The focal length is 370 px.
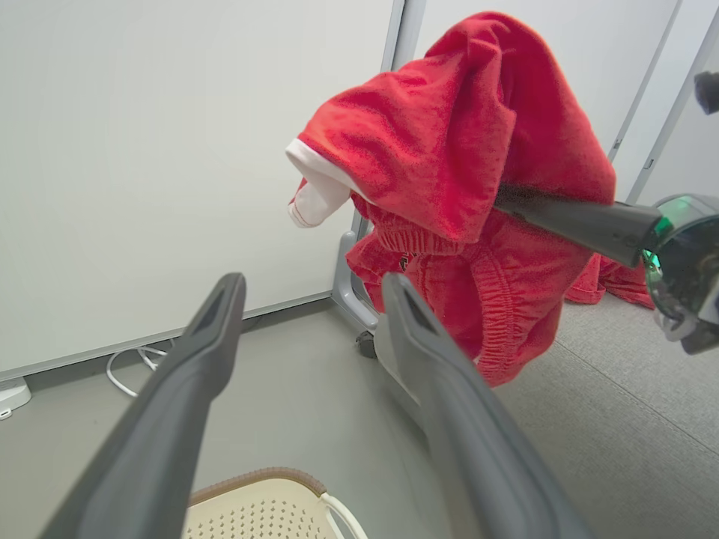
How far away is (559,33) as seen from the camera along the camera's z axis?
894 mm

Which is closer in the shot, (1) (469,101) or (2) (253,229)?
(1) (469,101)

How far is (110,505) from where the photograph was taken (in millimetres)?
49

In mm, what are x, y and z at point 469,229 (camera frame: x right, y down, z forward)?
(46, -17, 157)

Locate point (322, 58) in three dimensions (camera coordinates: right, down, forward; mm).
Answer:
(-63, -363, 611)

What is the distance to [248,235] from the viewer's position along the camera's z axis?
2.280ft

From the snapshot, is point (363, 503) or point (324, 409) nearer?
point (363, 503)

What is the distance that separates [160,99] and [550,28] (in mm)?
890

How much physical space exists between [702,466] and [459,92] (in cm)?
41.1

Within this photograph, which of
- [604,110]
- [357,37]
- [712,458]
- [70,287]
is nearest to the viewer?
[712,458]

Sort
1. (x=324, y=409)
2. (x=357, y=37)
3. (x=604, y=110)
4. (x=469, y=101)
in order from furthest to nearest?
1. (x=604, y=110)
2. (x=324, y=409)
3. (x=357, y=37)
4. (x=469, y=101)

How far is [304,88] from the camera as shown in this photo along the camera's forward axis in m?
0.618

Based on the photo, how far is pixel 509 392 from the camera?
46.9 centimetres

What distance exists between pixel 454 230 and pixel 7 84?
557 mm

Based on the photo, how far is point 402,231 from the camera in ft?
0.581

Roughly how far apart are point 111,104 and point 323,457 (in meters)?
0.635

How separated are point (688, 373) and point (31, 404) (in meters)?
0.940

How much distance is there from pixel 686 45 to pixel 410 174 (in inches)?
61.92

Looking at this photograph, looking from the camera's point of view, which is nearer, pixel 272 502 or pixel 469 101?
pixel 469 101

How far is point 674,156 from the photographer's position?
4.121 feet

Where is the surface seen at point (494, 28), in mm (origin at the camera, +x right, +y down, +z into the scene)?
(51, -91, 138)

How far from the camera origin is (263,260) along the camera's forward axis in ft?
2.444

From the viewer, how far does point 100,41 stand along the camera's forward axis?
0.419 meters
